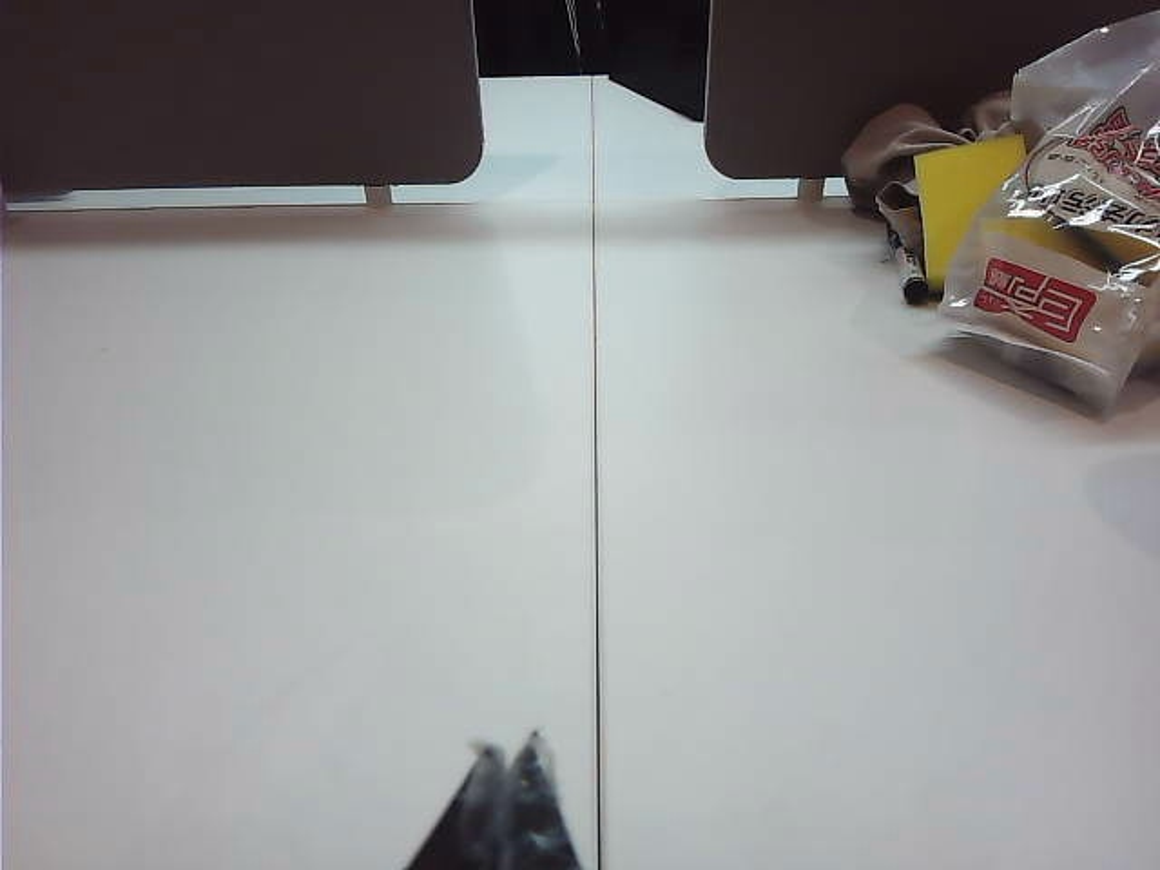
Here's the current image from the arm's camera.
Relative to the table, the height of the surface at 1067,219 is 82 mm.
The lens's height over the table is 223 mm.
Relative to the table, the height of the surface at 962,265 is 48 mm.
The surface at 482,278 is 0 mm above the table.
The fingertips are 142 mm off the table.
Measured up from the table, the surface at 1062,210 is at 85 mm.
